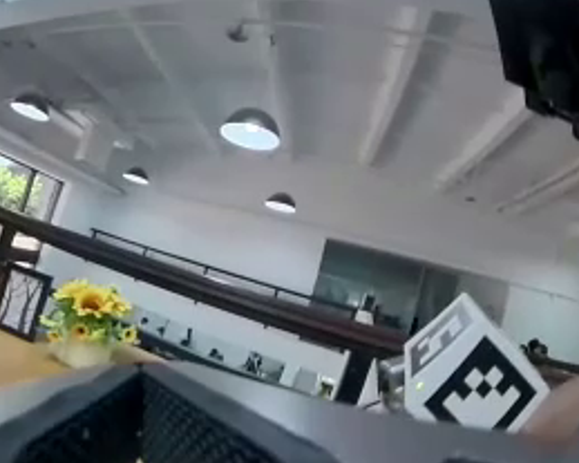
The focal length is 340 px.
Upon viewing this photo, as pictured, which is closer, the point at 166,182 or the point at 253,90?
the point at 253,90

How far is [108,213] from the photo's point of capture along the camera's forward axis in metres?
6.000

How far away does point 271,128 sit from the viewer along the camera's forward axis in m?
2.600

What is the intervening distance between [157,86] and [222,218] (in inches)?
107.86

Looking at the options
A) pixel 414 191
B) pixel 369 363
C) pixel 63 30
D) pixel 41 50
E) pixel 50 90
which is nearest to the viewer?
pixel 369 363

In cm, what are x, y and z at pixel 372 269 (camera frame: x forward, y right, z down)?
(653.7, 149.3, 67.6)

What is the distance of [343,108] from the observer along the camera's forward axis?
4651mm

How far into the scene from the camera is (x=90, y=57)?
3.533 m

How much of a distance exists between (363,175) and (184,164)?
10.881 feet

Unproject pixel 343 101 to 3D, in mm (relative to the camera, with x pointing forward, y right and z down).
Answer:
(4477, 764, -1644)

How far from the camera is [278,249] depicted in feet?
20.606

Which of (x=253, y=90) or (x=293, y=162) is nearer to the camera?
(x=253, y=90)

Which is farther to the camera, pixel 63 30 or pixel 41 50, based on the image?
pixel 41 50

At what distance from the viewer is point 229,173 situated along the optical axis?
20.575ft

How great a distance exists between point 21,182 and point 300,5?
517.6 centimetres

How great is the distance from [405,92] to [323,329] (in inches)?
160.56

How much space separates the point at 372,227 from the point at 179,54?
4.372m

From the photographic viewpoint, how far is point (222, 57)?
3611 mm

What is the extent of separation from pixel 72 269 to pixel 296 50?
5.632m

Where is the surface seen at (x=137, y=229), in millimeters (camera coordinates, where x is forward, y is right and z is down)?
(6053, -2857, -13)

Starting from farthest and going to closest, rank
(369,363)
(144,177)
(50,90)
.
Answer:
(144,177)
(50,90)
(369,363)

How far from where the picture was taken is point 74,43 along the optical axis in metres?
3.223

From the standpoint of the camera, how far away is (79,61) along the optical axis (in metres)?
3.583
